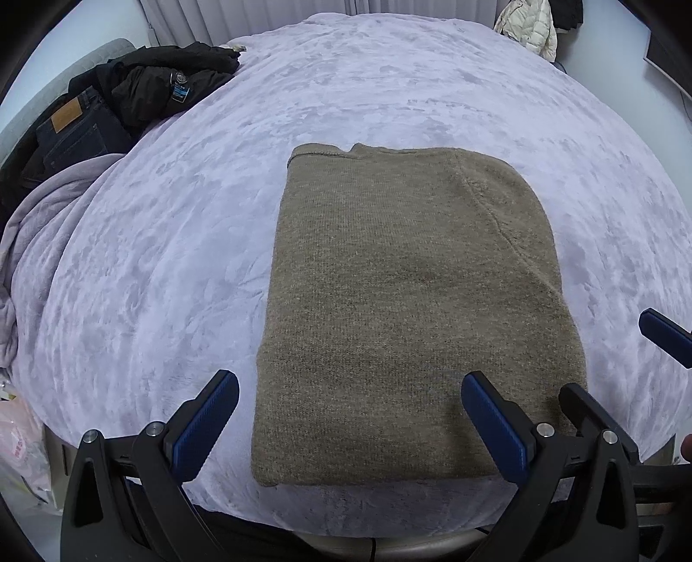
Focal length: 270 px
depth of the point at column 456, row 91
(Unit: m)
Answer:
That's 0.31 metres.
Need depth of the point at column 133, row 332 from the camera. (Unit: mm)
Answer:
I'd estimate 201 millimetres.
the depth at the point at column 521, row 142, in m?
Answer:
Around 0.25 metres.
